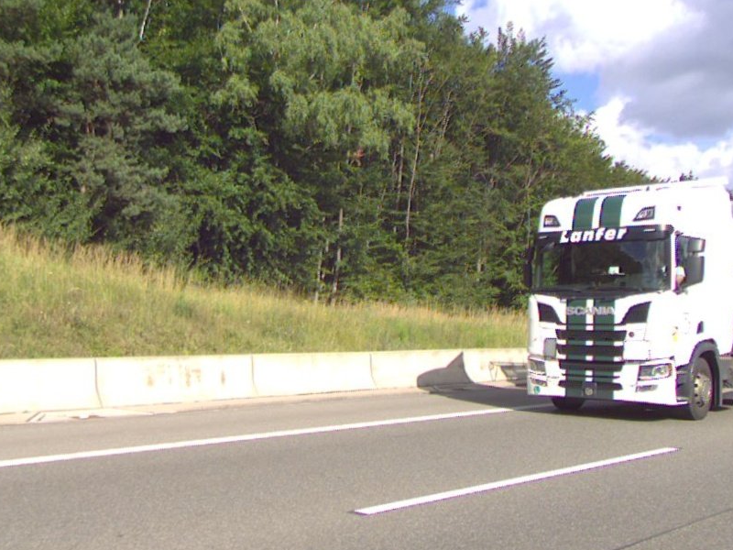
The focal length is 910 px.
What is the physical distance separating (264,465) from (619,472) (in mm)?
3503

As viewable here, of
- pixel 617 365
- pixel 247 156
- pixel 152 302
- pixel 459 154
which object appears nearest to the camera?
pixel 617 365

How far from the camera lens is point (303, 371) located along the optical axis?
17.8m

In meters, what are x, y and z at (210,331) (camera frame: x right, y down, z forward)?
(-3.67, 1.27, 21.17)

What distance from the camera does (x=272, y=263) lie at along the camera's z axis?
38175 millimetres

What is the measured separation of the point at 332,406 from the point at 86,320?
20.2ft

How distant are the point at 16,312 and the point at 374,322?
13.1m

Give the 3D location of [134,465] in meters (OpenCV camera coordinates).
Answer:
(-2.34, 1.86, 8.91)

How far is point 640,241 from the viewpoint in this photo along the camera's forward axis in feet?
56.1

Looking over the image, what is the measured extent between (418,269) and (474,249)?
14538mm

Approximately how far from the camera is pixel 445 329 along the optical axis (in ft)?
96.1

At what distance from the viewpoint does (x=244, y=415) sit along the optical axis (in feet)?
45.2

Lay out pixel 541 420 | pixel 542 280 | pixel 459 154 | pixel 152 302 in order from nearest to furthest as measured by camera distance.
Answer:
pixel 541 420 → pixel 542 280 → pixel 152 302 → pixel 459 154

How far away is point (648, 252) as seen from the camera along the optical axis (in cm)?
1914

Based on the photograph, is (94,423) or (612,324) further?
(612,324)

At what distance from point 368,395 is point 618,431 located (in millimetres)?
5806

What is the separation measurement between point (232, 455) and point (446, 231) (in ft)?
156

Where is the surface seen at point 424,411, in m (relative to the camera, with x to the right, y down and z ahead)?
(0.92, 2.15, 15.26)

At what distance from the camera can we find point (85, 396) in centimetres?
1367

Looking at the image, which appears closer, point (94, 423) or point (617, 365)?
point (94, 423)

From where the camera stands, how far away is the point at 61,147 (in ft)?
97.2

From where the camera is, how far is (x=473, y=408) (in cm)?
1593

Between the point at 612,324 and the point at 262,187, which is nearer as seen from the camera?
the point at 612,324
